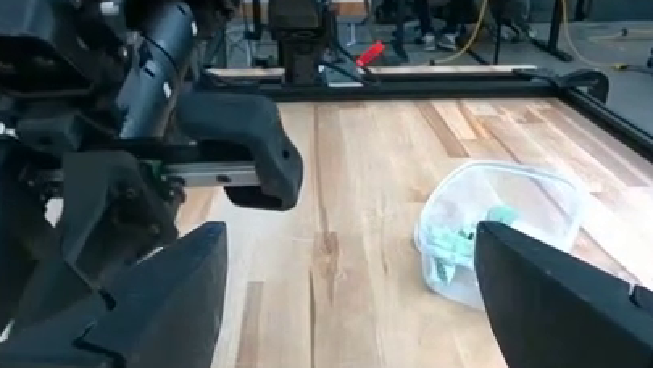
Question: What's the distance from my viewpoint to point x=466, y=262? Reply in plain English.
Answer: Point x=466, y=262 has a depth from the camera of 33.3 cm.

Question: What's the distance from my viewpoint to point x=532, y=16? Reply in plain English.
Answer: Point x=532, y=16 has a depth from the camera of 397.3 cm.

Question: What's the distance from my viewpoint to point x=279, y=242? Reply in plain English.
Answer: Point x=279, y=242 has a depth from the camera of 42.4 cm.

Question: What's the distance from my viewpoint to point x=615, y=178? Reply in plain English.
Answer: Point x=615, y=178 has a depth from the camera of 53.0 cm.

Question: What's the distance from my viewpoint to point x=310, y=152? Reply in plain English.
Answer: Point x=310, y=152 has a depth from the camera of 58.4 cm.

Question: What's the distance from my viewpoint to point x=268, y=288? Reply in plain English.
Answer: Point x=268, y=288 has a depth from the camera of 37.3 cm.

